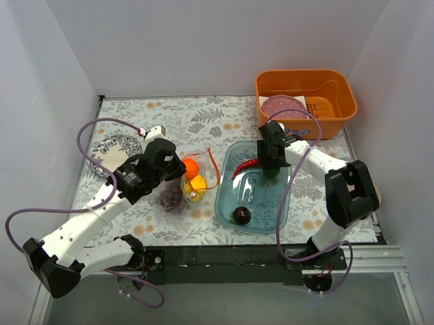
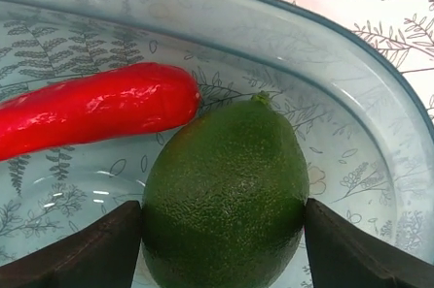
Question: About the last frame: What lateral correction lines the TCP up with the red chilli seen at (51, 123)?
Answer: Left: 6.6 centimeters

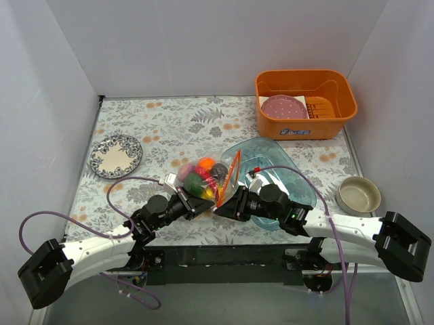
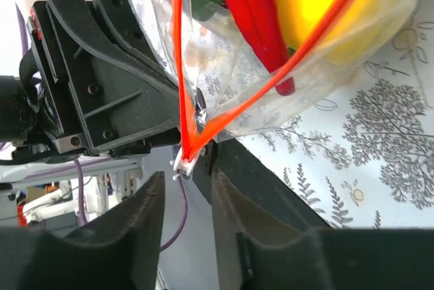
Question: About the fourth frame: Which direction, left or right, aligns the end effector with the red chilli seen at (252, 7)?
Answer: Right

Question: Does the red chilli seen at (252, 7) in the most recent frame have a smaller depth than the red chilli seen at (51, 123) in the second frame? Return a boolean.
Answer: True

